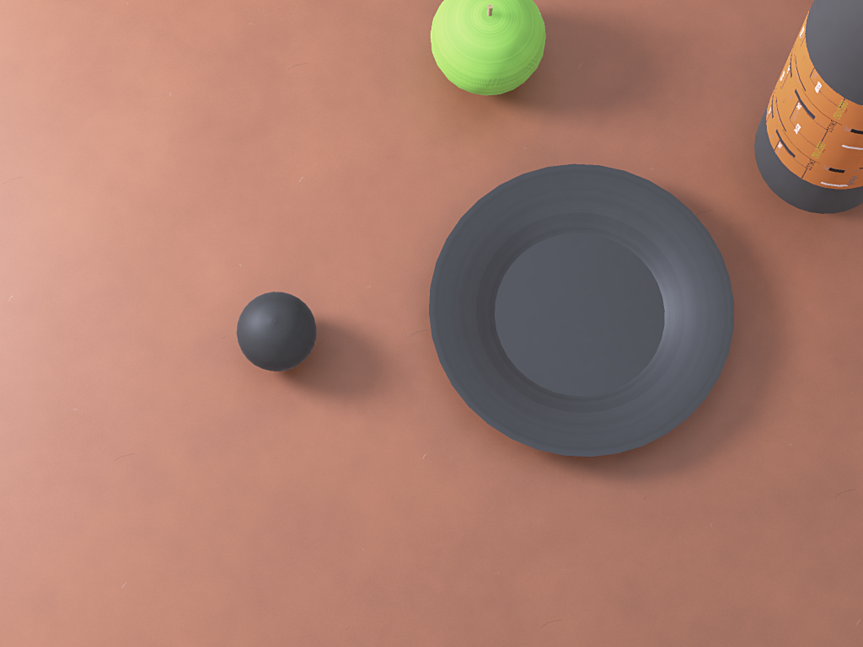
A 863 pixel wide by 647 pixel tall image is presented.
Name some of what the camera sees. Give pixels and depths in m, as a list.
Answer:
- plate (581,310): 1.032 m

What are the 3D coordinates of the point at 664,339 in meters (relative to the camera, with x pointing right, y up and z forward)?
(0.127, -0.009, 1.026)

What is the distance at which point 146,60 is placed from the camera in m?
1.08

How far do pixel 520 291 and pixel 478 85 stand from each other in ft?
0.38

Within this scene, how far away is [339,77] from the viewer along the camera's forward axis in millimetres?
1074

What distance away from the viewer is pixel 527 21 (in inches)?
40.39

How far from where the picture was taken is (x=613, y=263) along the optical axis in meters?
1.04

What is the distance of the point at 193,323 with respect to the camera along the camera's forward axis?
1034mm

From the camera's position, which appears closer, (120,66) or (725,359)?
(725,359)

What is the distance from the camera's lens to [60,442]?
101.5 centimetres

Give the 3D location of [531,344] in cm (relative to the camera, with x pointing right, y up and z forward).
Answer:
(5.4, -1.2, 102.6)

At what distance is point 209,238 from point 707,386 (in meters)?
0.28

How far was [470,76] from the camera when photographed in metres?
1.03

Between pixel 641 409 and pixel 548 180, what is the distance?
138mm

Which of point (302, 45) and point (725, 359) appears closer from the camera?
point (725, 359)

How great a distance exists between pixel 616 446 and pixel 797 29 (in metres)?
0.27

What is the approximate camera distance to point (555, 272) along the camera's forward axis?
3.405 feet
